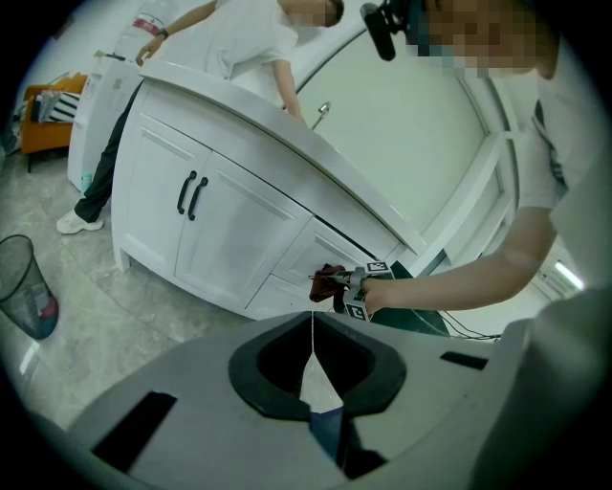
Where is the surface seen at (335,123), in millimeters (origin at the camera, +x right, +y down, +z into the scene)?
(165, -746, 742)

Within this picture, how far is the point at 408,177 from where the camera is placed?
92.6cm

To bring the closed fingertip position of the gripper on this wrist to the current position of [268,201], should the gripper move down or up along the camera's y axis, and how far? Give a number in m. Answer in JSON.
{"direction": "up", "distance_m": 0.155}

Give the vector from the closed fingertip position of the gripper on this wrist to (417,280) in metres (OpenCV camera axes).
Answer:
(0.226, 0.027, 0.154)

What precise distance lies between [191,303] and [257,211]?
1.801ft

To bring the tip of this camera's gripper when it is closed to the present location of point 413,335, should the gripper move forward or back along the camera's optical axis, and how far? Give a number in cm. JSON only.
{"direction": "back", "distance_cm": 4.6}

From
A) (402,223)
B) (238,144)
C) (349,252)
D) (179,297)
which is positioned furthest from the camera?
(179,297)

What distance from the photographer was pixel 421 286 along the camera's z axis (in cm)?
25.0

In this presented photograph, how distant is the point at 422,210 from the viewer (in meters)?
1.068

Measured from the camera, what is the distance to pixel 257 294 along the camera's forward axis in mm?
469

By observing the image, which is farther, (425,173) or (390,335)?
(425,173)

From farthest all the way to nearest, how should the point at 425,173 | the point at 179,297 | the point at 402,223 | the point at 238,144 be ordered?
the point at 425,173 → the point at 179,297 → the point at 402,223 → the point at 238,144

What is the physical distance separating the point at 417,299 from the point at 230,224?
467 millimetres

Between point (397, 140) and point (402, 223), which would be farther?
point (397, 140)

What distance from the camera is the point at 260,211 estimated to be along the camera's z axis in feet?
1.117

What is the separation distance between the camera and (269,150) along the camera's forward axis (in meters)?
0.277

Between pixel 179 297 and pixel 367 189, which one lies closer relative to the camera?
pixel 367 189

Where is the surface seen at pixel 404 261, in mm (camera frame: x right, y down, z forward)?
(930, 177, 1259)

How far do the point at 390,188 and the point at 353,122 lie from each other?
0.533m

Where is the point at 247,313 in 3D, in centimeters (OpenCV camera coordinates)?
(-24.3, 27.6, 51.4)

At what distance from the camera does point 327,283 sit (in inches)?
16.75

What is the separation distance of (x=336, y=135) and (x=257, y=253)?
2.833 feet

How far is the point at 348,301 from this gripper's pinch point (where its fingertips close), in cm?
23.1

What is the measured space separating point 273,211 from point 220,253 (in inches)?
7.96

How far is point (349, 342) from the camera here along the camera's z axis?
0.067 metres

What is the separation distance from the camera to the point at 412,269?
1.191m

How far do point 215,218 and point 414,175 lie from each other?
130.6cm
